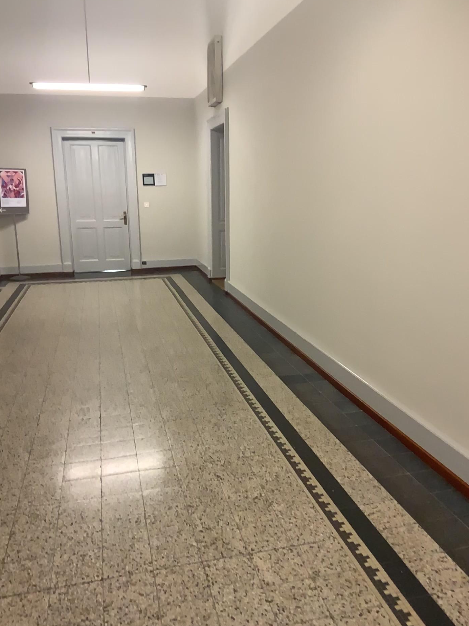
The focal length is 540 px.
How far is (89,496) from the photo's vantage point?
2.70 meters

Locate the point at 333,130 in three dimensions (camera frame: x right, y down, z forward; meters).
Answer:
(0.74, -1.36, 3.99)

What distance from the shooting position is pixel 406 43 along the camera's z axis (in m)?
2.99

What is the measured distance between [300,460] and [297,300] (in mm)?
2147

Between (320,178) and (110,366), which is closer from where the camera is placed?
(320,178)

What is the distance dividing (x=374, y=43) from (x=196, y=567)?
3118 millimetres

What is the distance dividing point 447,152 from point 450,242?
0.44 meters

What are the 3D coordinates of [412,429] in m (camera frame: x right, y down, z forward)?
(1.04, 0.68, 3.15)

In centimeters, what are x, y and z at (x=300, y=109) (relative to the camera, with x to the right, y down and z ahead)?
(57, -175, 461)

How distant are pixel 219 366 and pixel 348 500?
82.4 inches

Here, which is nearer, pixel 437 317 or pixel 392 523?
pixel 392 523

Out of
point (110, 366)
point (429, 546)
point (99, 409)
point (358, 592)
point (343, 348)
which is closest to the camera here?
point (358, 592)

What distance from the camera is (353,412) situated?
366 centimetres

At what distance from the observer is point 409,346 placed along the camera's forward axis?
3.19 m

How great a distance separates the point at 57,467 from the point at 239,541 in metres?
1.17

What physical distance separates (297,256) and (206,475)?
2.50 m

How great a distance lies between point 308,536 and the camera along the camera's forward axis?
7.85 feet

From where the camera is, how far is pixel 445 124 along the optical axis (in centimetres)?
270

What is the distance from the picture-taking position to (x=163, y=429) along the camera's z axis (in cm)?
343

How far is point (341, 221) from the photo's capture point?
397cm

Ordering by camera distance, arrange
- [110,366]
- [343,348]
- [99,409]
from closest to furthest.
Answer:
[99,409] → [343,348] → [110,366]

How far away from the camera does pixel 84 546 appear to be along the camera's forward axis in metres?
2.33

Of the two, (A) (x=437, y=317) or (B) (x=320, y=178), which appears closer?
(A) (x=437, y=317)
